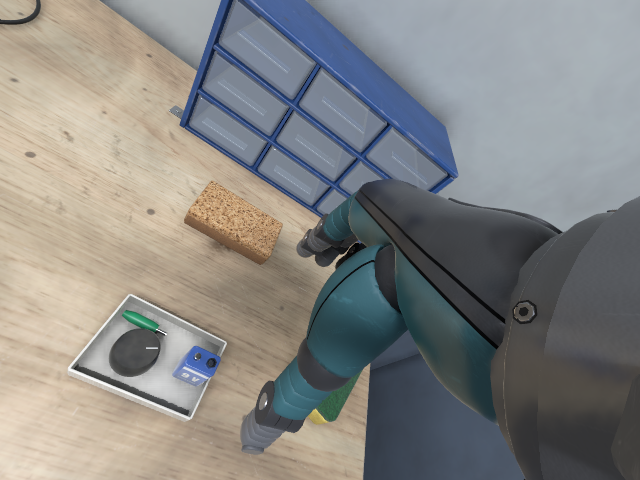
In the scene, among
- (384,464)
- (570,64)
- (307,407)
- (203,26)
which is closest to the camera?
(307,407)

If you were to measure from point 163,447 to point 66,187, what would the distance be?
26.6 cm

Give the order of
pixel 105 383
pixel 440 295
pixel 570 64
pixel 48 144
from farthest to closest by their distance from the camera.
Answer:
1. pixel 570 64
2. pixel 48 144
3. pixel 105 383
4. pixel 440 295

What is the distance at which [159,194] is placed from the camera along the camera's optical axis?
0.365 m

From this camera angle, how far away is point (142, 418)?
0.247 meters

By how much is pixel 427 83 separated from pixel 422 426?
0.964 meters

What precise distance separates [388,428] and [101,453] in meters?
1.041

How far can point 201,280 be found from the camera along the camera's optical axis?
13.30 inches

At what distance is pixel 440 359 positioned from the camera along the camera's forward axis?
0.067 metres

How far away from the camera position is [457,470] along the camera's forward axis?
2.596 feet

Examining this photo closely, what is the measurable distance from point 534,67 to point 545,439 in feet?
1.901

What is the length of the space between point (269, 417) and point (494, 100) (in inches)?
22.31

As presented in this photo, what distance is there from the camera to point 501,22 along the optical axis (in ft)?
1.386

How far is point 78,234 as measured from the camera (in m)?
0.291

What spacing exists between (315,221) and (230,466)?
1.122 ft

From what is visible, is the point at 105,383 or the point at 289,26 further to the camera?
the point at 289,26

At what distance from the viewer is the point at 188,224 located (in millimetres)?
361

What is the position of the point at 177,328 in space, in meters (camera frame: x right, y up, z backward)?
(-0.140, -0.087, -0.296)

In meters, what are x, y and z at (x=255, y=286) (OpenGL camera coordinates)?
(-0.080, -0.058, -0.374)

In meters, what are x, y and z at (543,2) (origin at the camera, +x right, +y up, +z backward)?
(0.298, 0.317, -0.401)

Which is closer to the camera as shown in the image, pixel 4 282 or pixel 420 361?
pixel 4 282

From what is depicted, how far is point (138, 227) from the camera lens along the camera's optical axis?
1.078ft

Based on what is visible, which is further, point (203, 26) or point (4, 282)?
point (203, 26)
